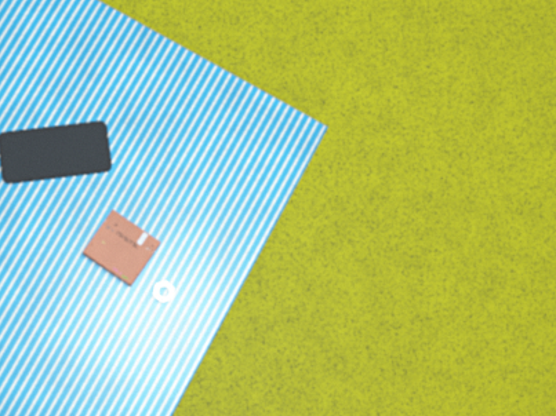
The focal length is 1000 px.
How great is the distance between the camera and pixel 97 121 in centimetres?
139.7

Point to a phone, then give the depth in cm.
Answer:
(54, 152), 137.9 cm

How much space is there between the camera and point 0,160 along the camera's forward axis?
4.478 feet

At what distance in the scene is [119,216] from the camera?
1.358m

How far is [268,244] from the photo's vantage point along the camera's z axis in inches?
90.93

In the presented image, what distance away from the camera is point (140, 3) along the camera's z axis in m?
2.359

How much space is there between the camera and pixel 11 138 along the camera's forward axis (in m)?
1.372

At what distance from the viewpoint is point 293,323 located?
2.288 meters
